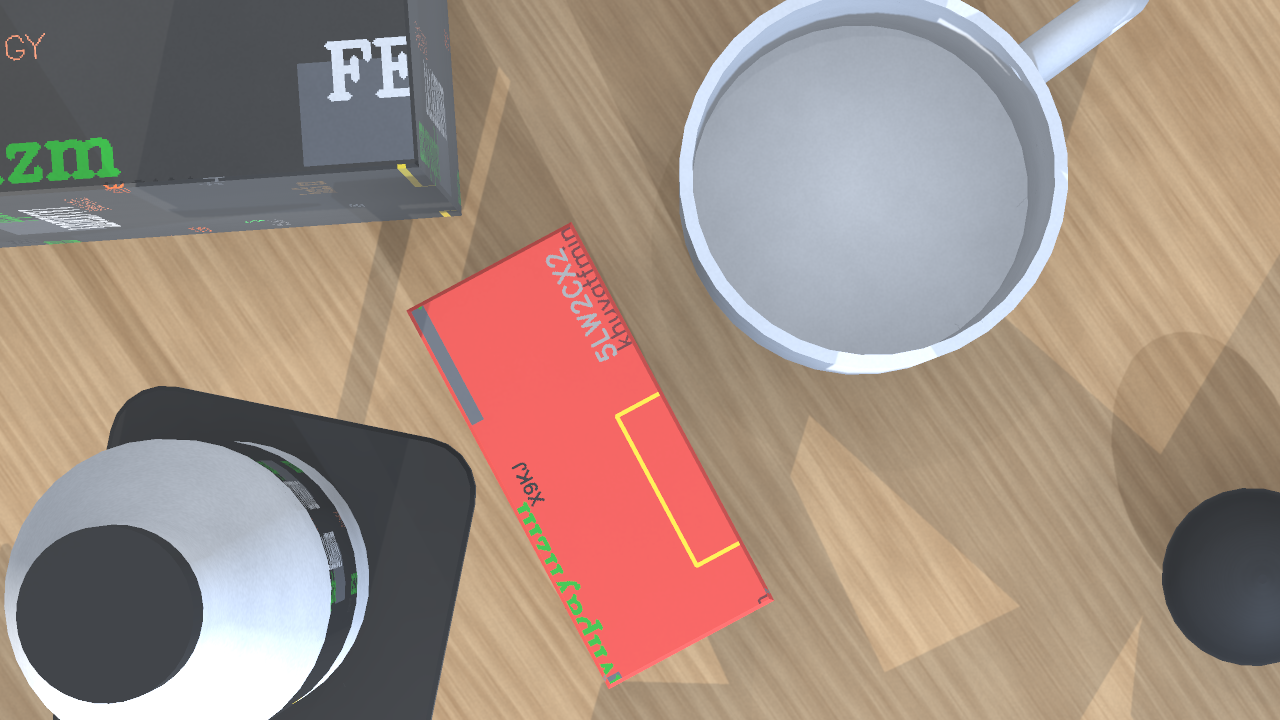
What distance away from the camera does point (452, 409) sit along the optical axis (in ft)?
3.854

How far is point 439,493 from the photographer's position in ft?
3.411

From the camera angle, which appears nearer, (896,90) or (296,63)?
(296,63)

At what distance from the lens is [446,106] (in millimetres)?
1129

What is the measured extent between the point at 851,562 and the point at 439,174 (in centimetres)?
16.9

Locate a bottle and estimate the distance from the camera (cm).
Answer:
(185, 583), 80.9 cm

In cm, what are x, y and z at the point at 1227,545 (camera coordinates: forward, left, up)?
(113.3, -13.9, -4.4)

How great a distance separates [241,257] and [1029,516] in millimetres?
203

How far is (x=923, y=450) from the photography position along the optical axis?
1174 millimetres

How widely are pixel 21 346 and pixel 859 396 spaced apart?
0.206 m

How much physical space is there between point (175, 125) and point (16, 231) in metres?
0.142

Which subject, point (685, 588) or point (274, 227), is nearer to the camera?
point (685, 588)

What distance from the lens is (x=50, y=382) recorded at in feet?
3.856

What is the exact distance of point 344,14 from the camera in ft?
3.204

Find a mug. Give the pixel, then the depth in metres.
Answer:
[879, 174], 1.171 metres

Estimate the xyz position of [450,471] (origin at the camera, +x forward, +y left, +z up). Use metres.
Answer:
(1.040, 0.041, -0.024)

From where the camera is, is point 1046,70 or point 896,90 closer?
point 1046,70

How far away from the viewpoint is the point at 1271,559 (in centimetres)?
113.0

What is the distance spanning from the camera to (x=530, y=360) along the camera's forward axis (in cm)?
99.1
